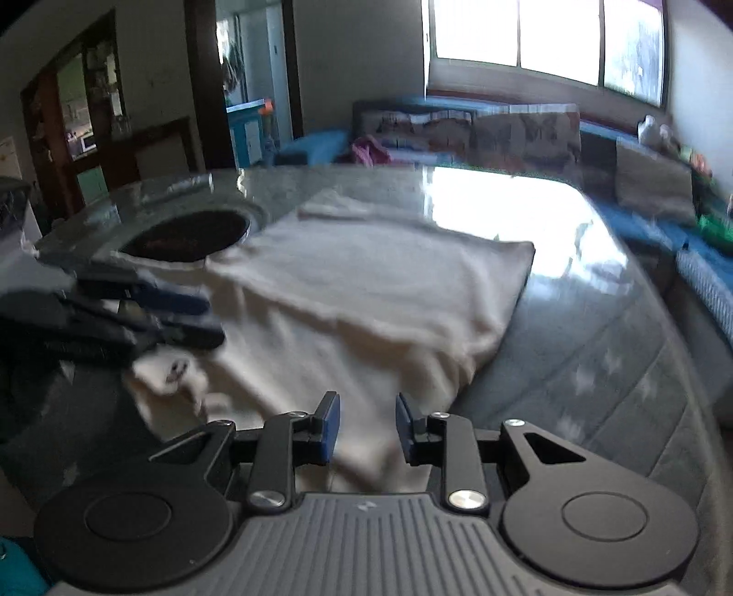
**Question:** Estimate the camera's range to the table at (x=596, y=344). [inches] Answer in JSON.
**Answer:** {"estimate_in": 9.2}

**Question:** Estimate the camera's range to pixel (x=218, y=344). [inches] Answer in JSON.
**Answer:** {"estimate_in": 8.0}

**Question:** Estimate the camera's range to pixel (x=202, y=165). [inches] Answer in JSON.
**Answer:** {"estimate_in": 85.2}

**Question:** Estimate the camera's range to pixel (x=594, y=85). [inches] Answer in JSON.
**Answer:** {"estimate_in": 67.9}

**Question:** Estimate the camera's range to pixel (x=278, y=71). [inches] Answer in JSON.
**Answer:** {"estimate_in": 127.0}

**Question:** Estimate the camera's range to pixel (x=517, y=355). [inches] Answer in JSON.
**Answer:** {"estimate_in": 9.2}

